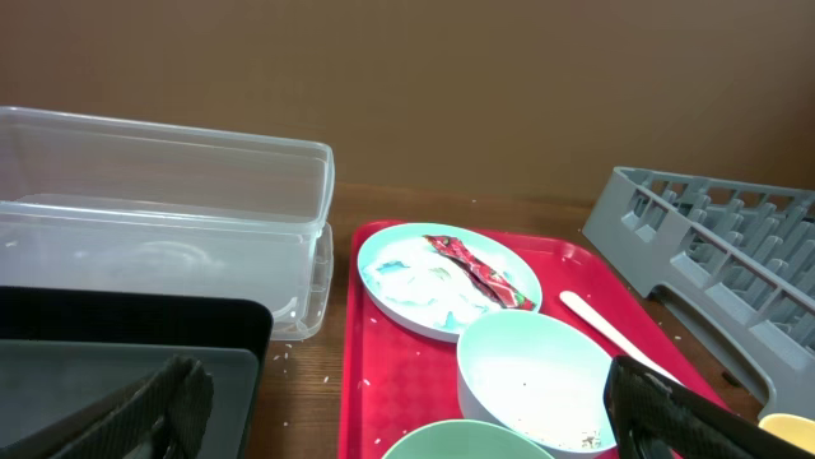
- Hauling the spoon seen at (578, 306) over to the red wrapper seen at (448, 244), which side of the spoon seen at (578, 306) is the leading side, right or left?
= left
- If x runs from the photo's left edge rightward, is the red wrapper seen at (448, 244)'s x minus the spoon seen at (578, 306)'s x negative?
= yes
